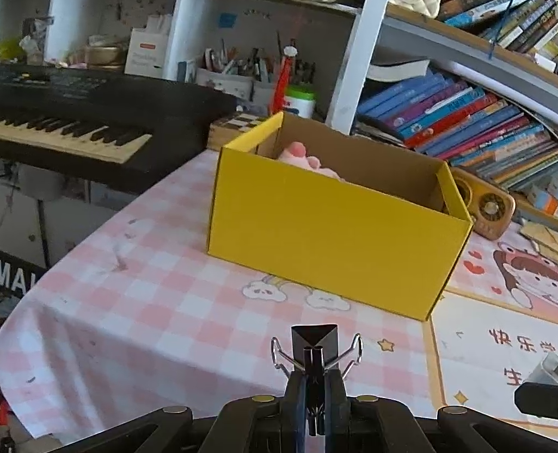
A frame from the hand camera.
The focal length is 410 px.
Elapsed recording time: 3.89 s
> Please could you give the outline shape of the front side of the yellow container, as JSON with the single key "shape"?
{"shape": "rectangle"}
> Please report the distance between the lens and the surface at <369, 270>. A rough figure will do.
0.38m
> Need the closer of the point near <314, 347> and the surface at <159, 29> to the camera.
the point near <314, 347>
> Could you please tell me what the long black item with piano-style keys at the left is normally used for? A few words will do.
Playing music
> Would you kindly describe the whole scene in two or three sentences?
A yellow open-topped box with something pink and soft-looking inside stands on a table covered by a cloth with pink checks and small cartoon drawings. A black electronic keyboard is at the left, and shelves with rows of colourful books are at the upper right. Part of a dark gripper reaches in from the bottom edge.
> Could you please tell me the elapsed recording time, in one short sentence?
The elapsed recording time is 3.89 s.
